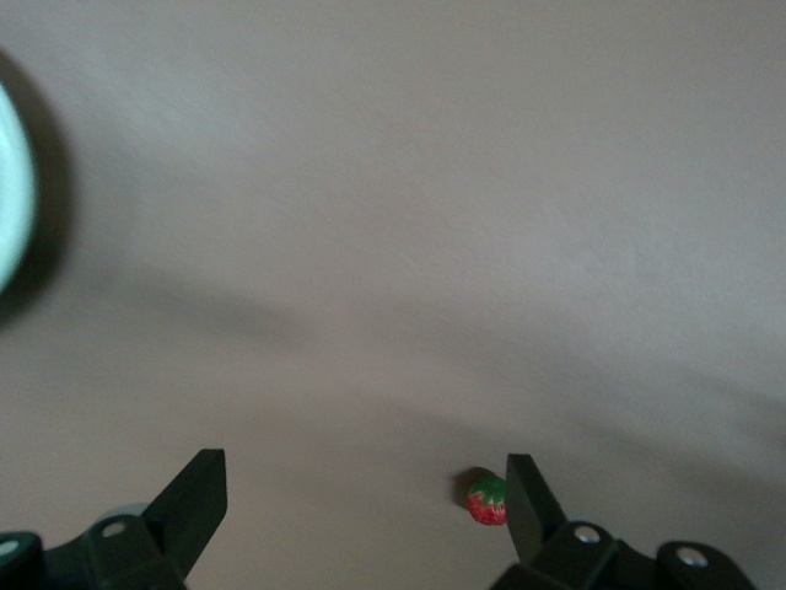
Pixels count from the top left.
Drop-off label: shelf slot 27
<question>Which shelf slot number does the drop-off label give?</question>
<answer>The drop-off label gives shelf slot 27.</answer>
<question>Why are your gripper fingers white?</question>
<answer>They aren't white; they're black.</answer>
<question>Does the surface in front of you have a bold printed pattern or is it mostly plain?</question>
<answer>Mostly plain, with soft shadows.</answer>
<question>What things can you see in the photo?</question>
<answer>I can see a small strawberry, the edge of a rounded pale turquoise object, and my two black gripper fingers on a plain greyish surface.</answer>
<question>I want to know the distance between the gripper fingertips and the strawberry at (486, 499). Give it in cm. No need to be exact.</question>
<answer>About 18 cm</answer>
